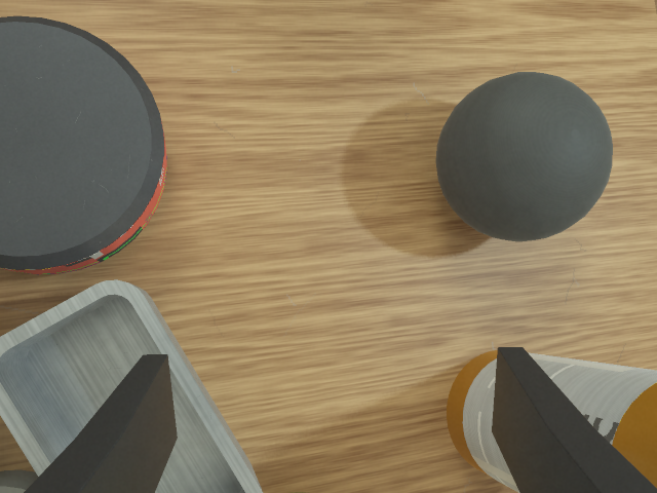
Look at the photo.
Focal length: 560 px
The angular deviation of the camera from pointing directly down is 15°.
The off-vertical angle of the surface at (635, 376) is 0°.
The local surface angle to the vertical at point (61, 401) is 90°.
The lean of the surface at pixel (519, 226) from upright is 21°.
